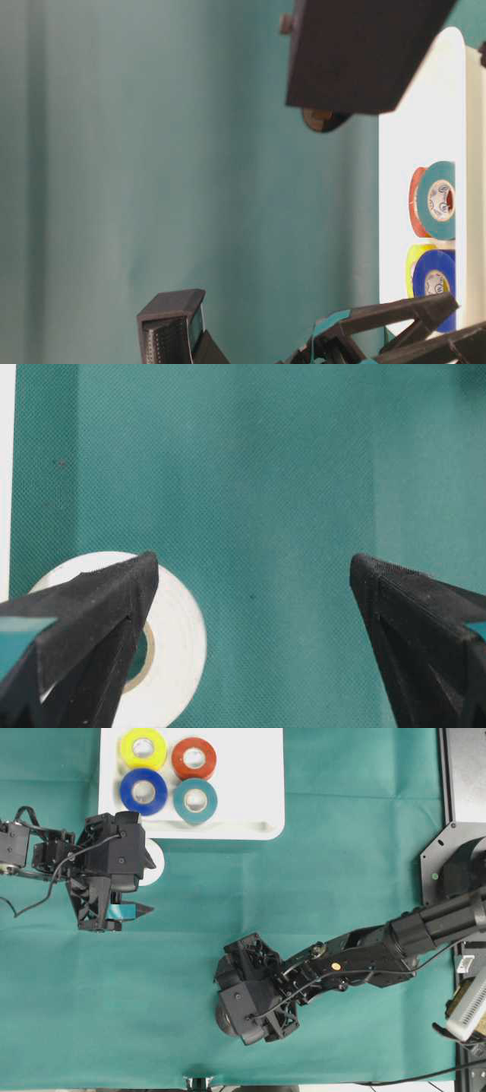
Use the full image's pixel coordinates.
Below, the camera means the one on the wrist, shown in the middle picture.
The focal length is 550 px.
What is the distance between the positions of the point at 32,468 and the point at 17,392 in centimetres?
3.6

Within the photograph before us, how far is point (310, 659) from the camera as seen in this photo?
23.7 cm

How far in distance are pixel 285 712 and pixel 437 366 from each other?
17.3 centimetres

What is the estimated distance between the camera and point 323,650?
9.37 inches

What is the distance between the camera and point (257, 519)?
243 mm

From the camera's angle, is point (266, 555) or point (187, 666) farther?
point (266, 555)

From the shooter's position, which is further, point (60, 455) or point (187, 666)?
point (60, 455)

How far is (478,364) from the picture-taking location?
0.846 feet

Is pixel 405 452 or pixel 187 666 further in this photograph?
pixel 405 452

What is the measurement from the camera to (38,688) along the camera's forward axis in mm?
95

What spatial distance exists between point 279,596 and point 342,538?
38 mm

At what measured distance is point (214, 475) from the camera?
0.803 feet

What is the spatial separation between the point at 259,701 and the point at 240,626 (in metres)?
0.032

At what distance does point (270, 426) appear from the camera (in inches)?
9.79

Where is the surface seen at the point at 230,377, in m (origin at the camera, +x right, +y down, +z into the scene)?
(-0.006, -0.077, 0.250)

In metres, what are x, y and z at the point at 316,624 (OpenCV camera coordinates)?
(0.032, 0.034, 0.239)

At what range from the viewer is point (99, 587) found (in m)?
0.127
